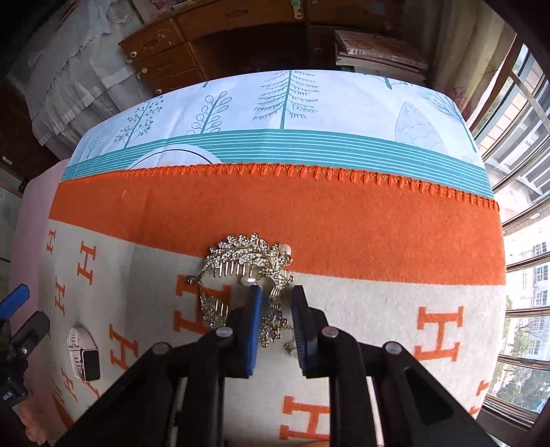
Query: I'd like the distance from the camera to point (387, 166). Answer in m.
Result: Around 0.143 metres
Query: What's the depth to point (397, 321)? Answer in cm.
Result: Around 11.4 centimetres
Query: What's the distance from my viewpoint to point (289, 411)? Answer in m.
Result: Around 0.108 metres
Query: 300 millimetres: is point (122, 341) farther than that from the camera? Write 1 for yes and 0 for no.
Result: 0
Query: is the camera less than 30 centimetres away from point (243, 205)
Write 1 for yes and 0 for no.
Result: 1
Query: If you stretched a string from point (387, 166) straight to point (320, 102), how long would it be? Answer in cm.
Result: Around 9.2 centimetres
